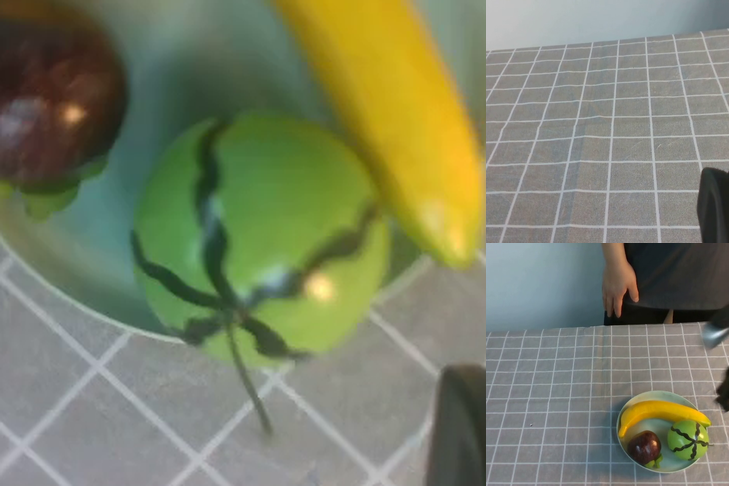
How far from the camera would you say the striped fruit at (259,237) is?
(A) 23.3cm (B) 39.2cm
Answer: A
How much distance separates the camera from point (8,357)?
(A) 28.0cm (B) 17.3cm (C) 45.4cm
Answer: A
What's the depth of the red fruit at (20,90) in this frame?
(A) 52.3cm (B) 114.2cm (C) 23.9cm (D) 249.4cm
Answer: C
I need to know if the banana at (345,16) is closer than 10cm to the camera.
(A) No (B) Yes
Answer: A
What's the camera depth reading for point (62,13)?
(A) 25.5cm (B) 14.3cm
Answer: A
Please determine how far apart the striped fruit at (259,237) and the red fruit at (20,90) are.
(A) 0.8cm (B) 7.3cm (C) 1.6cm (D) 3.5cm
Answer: B
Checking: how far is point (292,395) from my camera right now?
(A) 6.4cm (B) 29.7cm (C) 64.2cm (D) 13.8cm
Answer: B
